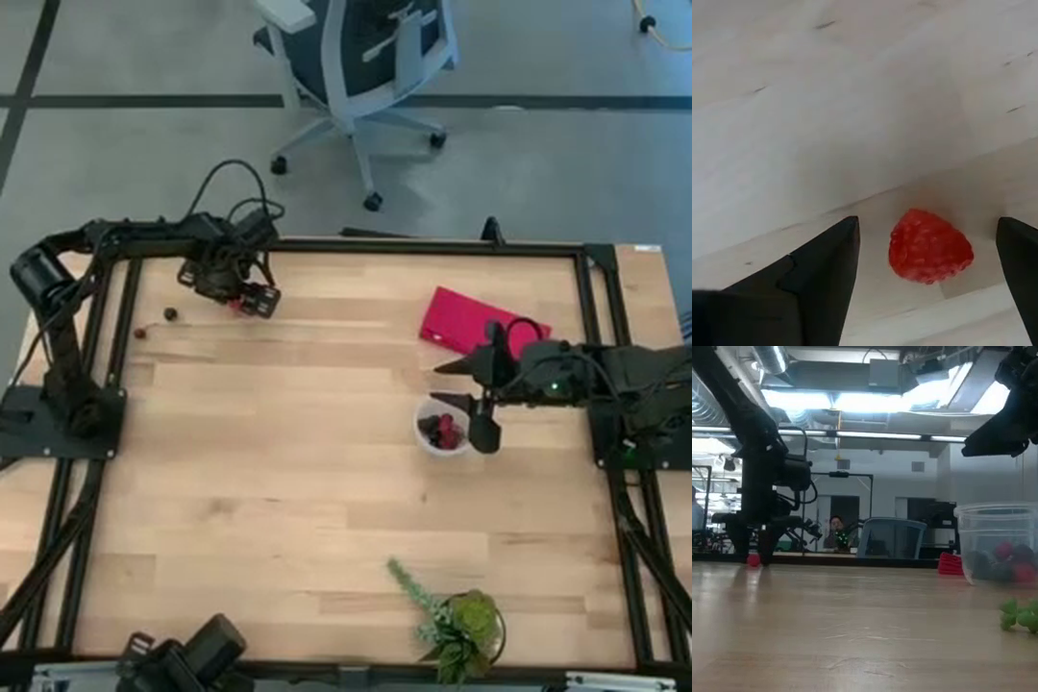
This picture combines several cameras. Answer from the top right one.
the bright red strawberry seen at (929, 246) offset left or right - right: 2 mm
